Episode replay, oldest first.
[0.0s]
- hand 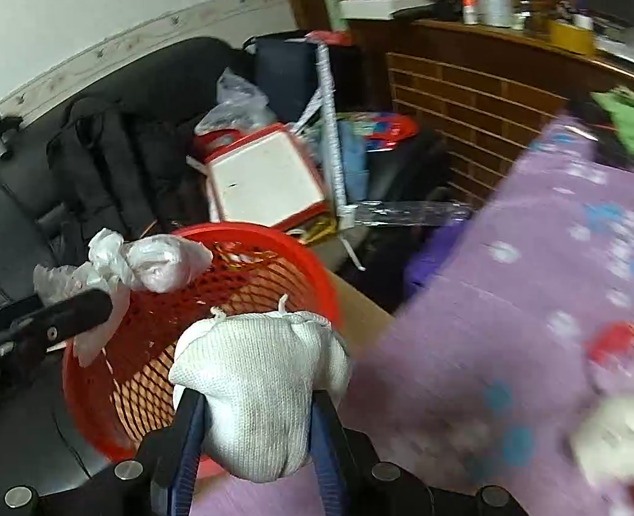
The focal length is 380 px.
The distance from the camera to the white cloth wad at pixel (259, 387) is 4.1 inches.
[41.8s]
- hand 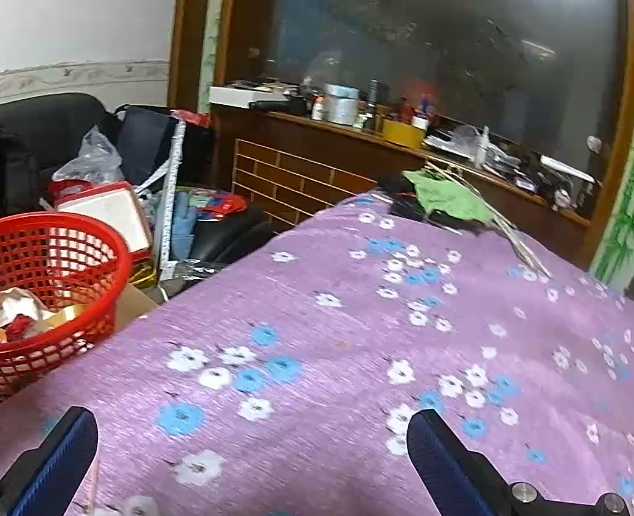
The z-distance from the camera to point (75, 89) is 44.3 inches.
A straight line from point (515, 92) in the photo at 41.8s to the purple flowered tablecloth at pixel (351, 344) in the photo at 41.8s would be 37.7 inches long.
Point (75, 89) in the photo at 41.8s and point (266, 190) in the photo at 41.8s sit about 34.4 inches from each other.
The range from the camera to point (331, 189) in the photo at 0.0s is 32.4 inches.
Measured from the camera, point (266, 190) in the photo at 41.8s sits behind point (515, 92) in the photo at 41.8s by 12.4 inches.
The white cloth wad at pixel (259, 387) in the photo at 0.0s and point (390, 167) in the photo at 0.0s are 33.4 inches apart.
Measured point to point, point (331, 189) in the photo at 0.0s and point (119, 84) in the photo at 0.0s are 28.3 inches apart.
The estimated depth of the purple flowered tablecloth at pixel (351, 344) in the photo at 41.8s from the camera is 11.6 inches.
